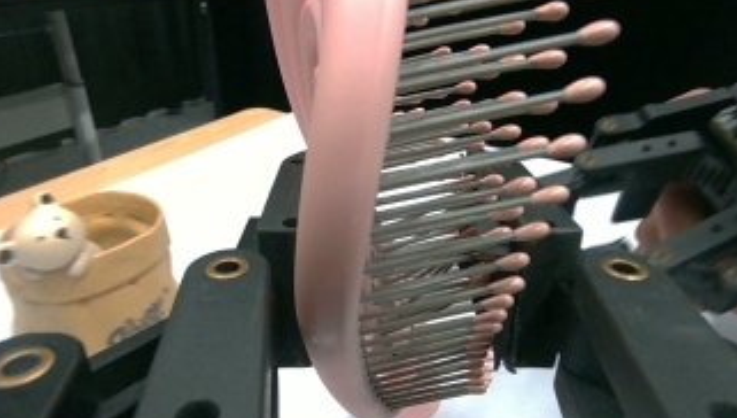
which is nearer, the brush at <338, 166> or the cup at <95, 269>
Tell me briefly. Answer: Looks like the brush.
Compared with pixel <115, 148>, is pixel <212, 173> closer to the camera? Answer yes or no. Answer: yes
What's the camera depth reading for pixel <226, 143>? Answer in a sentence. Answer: That's 54.4 centimeters.
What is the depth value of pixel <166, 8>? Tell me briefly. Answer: Somewhere near 222.0 centimeters.
